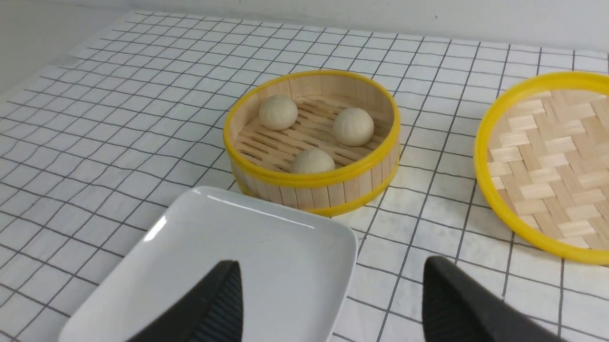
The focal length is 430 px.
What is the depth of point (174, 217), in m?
0.52
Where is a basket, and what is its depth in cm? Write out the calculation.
Position in the image: (330, 193)
Edge pixels: (224, 143), (399, 143)
Size in pixels = 399 - 224 = 175 px
True size: about 21.0 cm
Distance from the camera = focal length * true size / size in pixels = 430 * 21.0 / 175 = 51.6 cm
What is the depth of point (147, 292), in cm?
45.6
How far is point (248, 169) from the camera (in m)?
0.49
